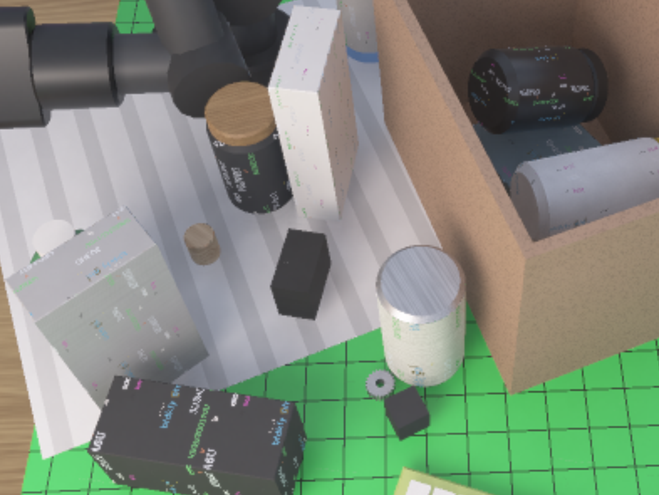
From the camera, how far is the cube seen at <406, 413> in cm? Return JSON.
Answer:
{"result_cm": 79.8}
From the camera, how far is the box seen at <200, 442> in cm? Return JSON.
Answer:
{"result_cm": 75.5}
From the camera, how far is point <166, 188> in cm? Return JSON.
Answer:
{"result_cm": 96.3}
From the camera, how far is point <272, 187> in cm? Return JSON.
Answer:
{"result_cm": 90.2}
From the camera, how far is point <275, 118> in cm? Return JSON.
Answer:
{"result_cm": 80.9}
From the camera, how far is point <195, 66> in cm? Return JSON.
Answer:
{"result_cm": 86.2}
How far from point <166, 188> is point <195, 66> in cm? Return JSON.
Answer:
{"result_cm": 14.5}
